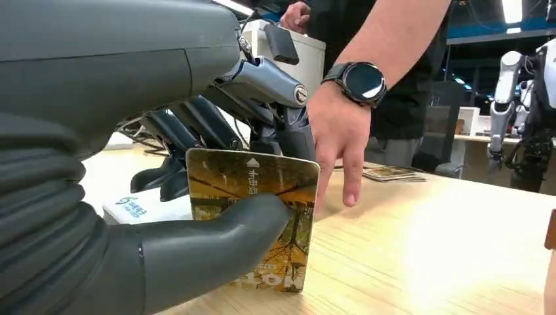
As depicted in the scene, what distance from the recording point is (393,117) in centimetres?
55.2
